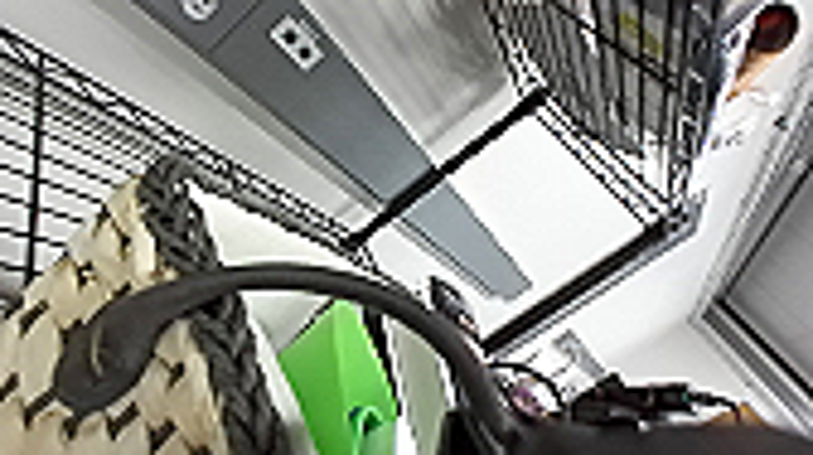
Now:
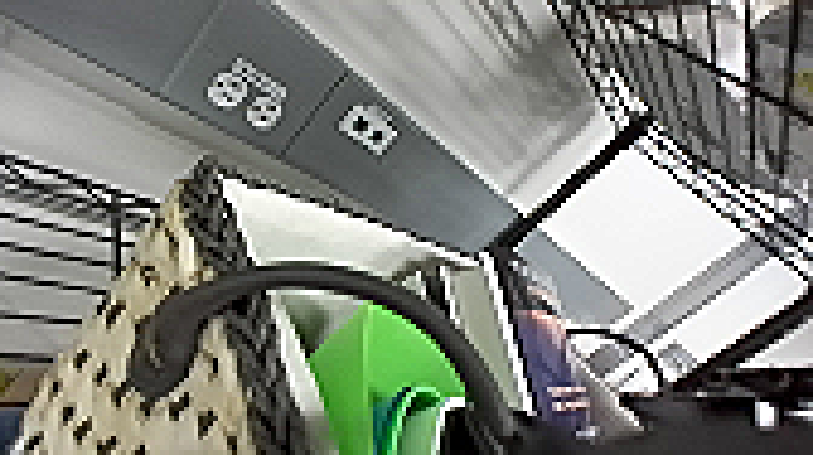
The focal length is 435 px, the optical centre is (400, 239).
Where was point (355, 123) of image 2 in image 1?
[285, 34]
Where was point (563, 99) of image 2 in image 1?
[478, 61]
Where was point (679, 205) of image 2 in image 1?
[576, 189]
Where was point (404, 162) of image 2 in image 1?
[329, 85]
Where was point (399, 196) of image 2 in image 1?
[322, 120]
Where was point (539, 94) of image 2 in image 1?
[457, 52]
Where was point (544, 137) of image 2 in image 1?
[460, 97]
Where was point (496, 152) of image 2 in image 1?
[415, 101]
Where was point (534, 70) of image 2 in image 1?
[454, 28]
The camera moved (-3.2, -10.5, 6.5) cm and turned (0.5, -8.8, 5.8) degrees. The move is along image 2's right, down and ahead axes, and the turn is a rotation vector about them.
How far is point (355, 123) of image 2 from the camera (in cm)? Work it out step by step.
Match in image 1: (285, 34)
Lens distortion: small
With the camera's turn undone = (285, 34) rotated by (-0.5, 8.8, -5.8) degrees = (335, 54)
Disparity in y = 54 - 123 = -69 px
Pixels from centre = 54 - 239 = -185 px
Depth = (focal length · move down - pixels from centre · move ahead) / disparity = (435 · (-10.5) - (-185) · 6.5) / (-69) = (-4567.5 - (-1202.5)) / (-69) = -3365 / (-69) = 48.8 cm
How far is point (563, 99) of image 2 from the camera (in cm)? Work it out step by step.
Match in image 1: (478, 61)
Lens distortion: small
With the camera's turn undone = (478, 61) rotated by (-0.5, 8.8, -5.8) degrees = (530, 48)
Disparity in y = 48 - 99 = -51 px
Pixels from centre = 48 - 239 = -191 px
Depth = (focal length · move down - pixels from centre · move ahead) / disparity = (435 · (-10.5) - (-191) · 6.5) / (-51) = (-4567.5 - (-1241.5)) / (-51) = -3326 / (-51) = 65.2 cm
